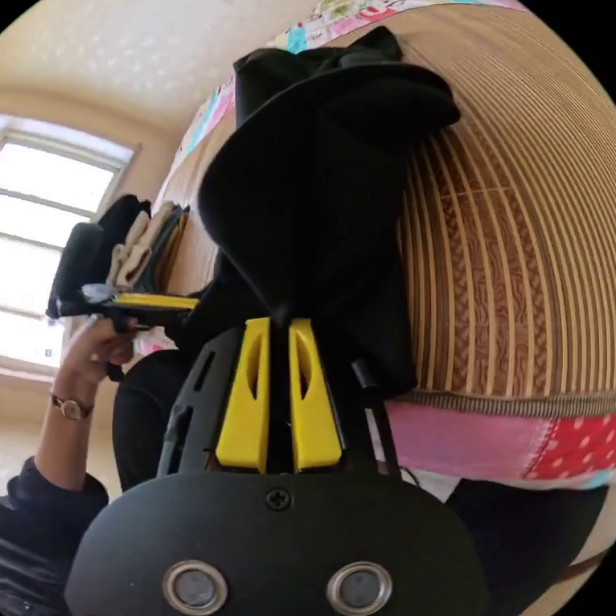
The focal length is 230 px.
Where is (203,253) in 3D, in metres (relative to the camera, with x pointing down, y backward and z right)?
(-0.106, -0.392, -0.194)

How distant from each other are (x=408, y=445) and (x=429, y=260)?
0.415 ft

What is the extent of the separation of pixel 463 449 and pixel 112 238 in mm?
703

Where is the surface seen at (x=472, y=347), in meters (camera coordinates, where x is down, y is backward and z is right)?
(0.021, -0.117, 0.100)

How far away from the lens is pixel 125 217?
444 millimetres

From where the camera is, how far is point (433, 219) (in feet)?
0.497

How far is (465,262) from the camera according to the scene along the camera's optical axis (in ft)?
0.432

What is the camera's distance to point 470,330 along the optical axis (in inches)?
4.74

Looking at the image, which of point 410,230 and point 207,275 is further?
point 207,275

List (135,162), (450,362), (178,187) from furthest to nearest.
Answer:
(135,162)
(178,187)
(450,362)

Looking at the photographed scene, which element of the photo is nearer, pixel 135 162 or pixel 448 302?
pixel 448 302

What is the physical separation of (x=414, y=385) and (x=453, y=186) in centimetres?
15.0

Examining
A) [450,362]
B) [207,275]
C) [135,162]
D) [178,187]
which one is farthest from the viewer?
[135,162]

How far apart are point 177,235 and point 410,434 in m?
0.603

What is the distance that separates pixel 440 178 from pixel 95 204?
2.036m

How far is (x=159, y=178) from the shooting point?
1294 mm

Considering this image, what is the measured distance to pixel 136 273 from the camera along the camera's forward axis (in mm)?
412

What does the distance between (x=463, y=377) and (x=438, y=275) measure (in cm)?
6.7

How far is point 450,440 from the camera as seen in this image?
0.114 meters

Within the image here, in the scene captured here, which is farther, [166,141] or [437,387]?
[166,141]

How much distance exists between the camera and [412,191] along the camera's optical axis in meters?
0.167

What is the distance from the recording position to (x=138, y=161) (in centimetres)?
115.9

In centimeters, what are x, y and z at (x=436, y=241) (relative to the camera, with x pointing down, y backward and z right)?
(-4.8, -14.7, 9.3)
